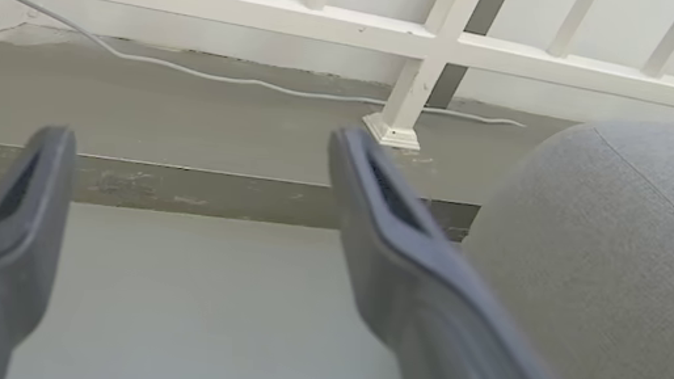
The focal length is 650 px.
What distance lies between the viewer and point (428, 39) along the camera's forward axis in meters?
0.892

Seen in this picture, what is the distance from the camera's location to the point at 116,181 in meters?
0.726

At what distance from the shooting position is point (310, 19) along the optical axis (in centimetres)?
80.9

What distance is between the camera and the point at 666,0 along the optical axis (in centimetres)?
105.2

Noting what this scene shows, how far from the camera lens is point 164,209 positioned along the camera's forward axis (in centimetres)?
77.4
